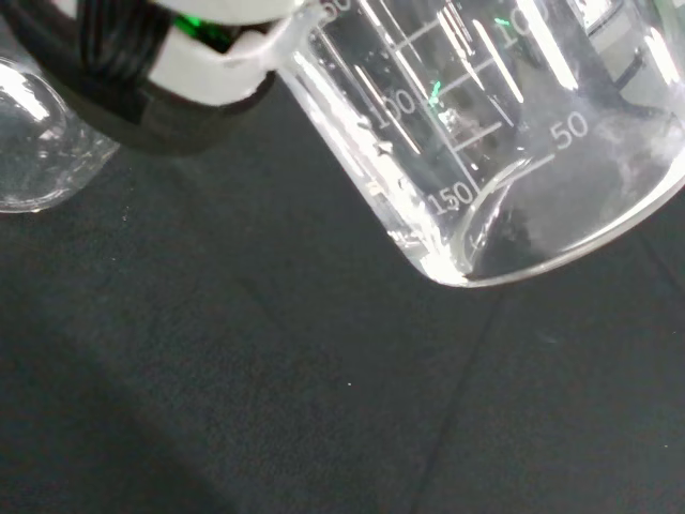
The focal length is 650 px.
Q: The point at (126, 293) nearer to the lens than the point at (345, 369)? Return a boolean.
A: true
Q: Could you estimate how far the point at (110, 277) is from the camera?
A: 21.4 cm
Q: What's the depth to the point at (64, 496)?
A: 18.0 cm
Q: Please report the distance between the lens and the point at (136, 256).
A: 22.3 cm
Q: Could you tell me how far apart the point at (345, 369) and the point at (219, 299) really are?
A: 6.1 cm
